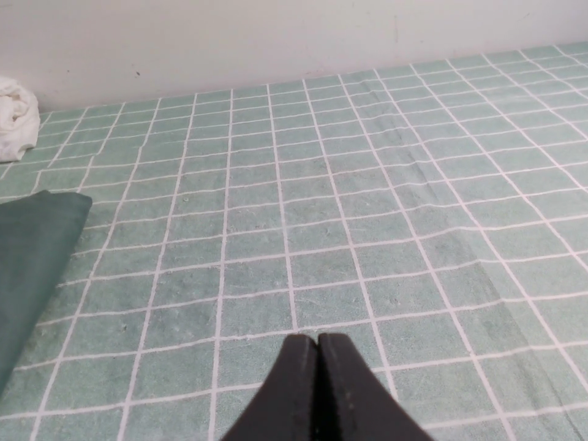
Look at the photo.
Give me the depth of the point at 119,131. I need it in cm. 65.5
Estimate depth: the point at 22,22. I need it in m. 0.695
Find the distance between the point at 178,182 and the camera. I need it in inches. 20.7
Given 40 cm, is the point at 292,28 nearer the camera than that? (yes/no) No.
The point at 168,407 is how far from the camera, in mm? 299
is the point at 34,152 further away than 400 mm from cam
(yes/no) Yes.
